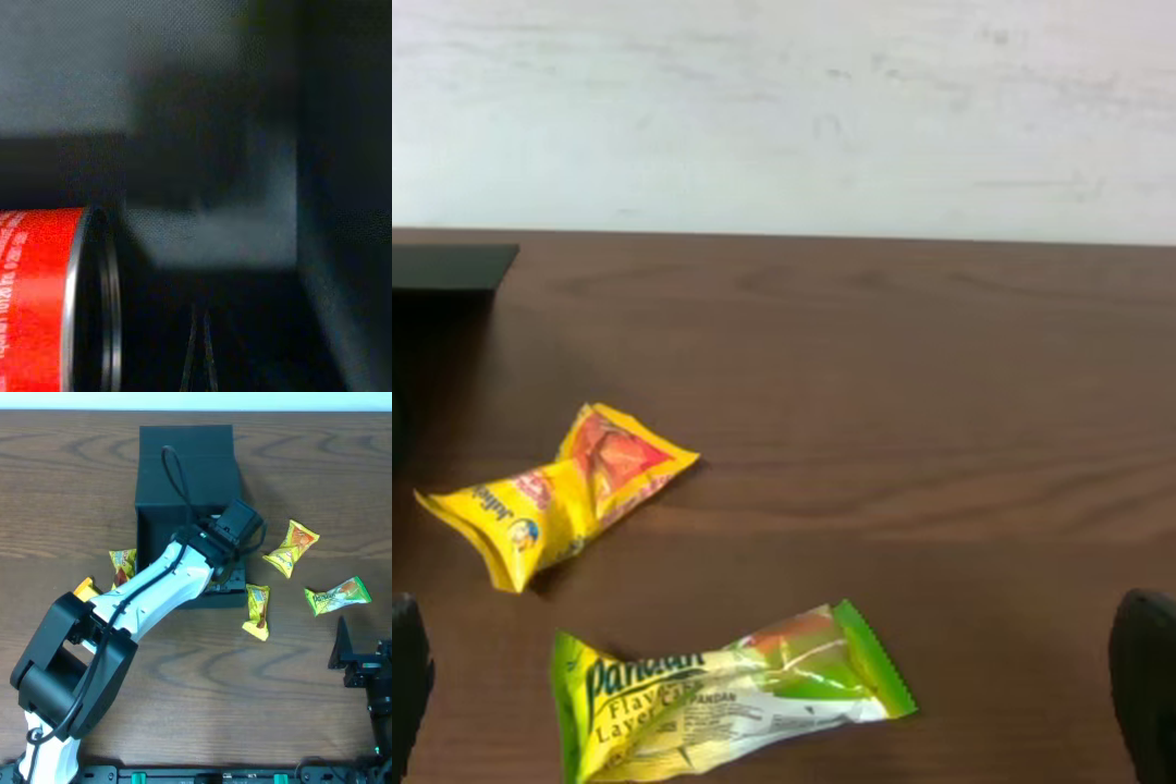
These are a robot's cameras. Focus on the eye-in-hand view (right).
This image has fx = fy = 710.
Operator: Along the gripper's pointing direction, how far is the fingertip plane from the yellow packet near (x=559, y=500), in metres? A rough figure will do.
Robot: 0.18 metres
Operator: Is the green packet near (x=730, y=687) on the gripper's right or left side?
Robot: left
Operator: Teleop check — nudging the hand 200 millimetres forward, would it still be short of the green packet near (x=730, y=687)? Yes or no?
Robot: no
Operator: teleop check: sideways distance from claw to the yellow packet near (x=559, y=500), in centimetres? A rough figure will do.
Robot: 9 centimetres to the left
